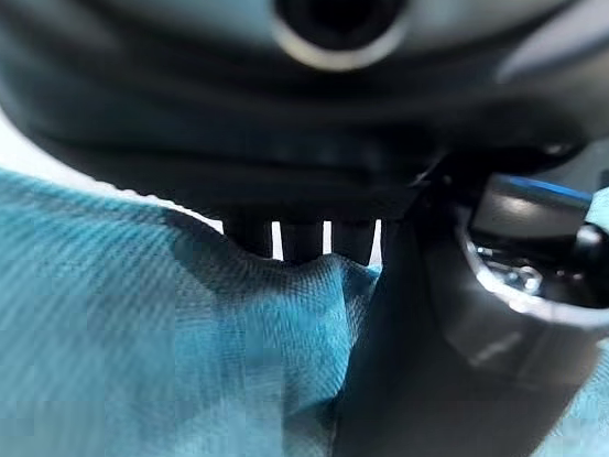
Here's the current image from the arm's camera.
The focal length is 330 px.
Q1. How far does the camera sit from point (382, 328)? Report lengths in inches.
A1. I'd estimate 2.9 in.

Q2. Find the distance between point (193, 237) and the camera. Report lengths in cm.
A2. 9.6 cm.

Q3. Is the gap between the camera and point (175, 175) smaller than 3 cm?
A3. nope

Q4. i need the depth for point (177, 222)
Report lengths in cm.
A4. 9.6 cm from the camera.

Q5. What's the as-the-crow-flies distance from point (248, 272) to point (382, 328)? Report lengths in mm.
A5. I'd say 44 mm.

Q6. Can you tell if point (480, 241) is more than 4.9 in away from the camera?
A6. nope

